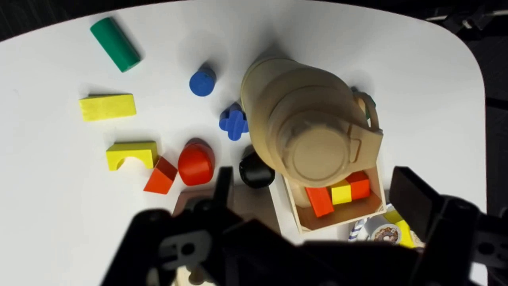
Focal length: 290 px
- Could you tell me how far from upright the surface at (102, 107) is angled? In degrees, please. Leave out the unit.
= 73
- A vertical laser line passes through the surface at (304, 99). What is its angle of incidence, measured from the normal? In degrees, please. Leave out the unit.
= 68
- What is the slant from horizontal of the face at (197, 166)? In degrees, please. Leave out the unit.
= 10
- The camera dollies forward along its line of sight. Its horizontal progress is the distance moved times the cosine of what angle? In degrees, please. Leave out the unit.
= 71
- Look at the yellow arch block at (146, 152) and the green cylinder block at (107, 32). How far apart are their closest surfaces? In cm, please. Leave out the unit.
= 10.3
